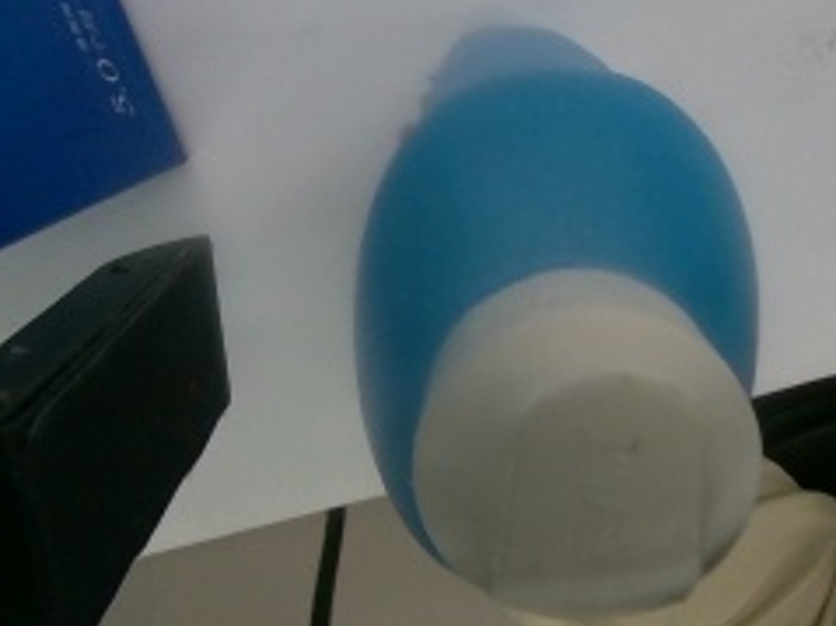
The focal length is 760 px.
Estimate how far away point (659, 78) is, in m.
0.244
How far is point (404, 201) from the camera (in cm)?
8.9
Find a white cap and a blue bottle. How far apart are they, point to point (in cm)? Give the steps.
White cap: at (589, 435), depth: about 6.3 cm
Blue bottle: at (557, 313), depth: about 6.9 cm
Offset across the image: about 1.0 cm
Depth offset = 6.9 - 6.3 = 0.6 cm
Straight-line distance = sqrt(offset across the image^2 + depth offset^2) = sqrt(1.0^2 + 0.6^2) = 1.2 cm
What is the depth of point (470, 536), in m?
0.067
